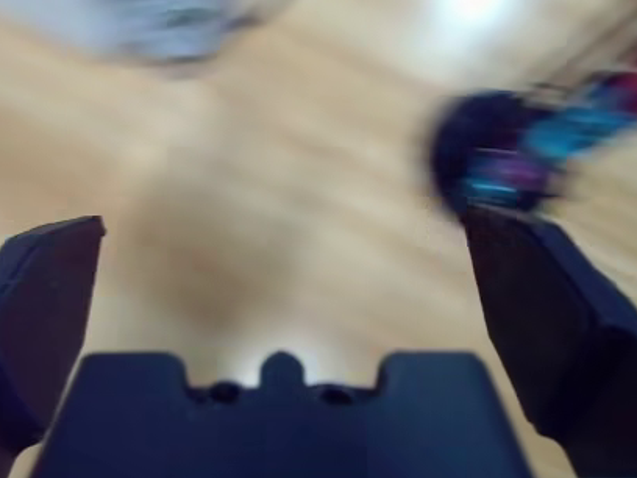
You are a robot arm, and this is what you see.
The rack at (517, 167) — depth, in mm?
282
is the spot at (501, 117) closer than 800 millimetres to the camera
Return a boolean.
true
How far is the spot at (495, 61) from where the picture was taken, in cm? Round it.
38
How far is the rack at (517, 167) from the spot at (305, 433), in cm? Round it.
27
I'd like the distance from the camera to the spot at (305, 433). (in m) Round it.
0.05
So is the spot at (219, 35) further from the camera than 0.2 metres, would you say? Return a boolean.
true
